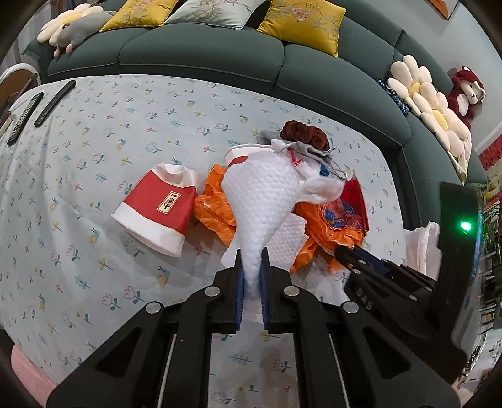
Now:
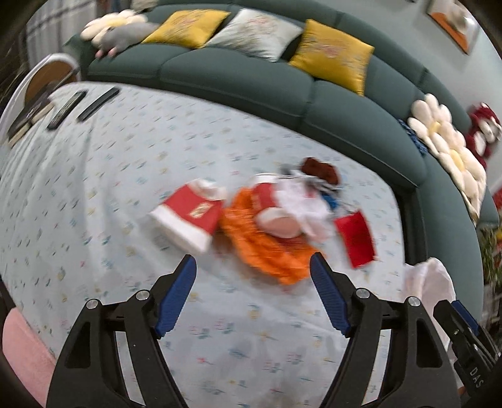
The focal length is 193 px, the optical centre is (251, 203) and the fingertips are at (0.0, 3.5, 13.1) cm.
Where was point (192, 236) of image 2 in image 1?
[162, 235]
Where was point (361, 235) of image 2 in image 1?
[358, 204]
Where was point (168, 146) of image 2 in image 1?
[129, 131]
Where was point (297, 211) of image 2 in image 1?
[281, 187]
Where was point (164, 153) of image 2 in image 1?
[124, 139]
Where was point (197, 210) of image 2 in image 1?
[165, 202]
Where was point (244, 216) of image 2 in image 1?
[222, 202]
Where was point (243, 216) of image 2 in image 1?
[222, 201]
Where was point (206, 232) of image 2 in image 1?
[178, 228]
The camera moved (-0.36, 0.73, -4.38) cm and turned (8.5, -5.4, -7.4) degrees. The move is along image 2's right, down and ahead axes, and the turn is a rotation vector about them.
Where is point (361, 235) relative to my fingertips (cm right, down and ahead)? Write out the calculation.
Same point in image 1: (358, 204)
Lens distortion: too large to triangulate
Estimated depth ≈ 26.6 cm
Right of the camera ≈ 17.4 cm
Down from the camera ≈ 5.0 cm
From the fingertips = (right, down, depth) - fingertips = (17.4, 5.0, 26.6) - (0.0, 3.5, 13.1) = (17.4, 1.5, 13.5) cm
Between the fingers? no
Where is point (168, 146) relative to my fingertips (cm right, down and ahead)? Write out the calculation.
Same point in image 1: (129, 131)
Lens distortion: too large to triangulate
Estimated depth ≈ 30.7 cm
Right of the camera ≈ -14.5 cm
Down from the camera ≈ -10.1 cm
From the fingertips = (right, down, depth) - fingertips = (-14.5, -10.1, 30.7) - (0.0, 3.5, 13.1) = (-14.5, -13.6, 17.6) cm
Between the fingers? no
